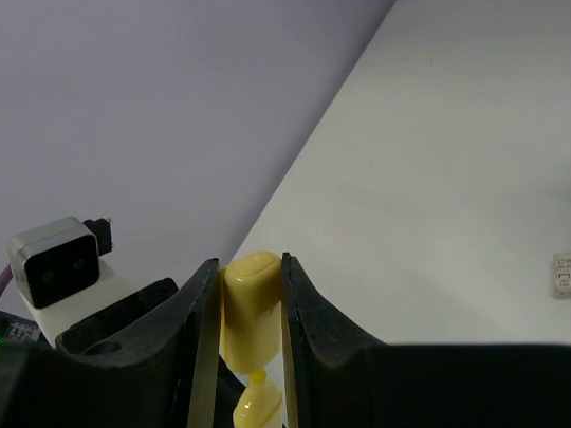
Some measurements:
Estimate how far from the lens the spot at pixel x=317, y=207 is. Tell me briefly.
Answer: 61.9 cm from the camera.
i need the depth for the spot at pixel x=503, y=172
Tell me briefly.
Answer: About 41.4 cm from the camera.
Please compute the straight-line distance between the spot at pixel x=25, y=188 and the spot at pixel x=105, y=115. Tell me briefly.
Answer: 15.6 cm
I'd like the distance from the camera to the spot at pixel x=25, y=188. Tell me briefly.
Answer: The camera is 58.7 cm from the spot at pixel x=25, y=188.
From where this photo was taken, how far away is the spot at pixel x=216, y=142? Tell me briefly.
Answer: Its depth is about 69.4 cm.
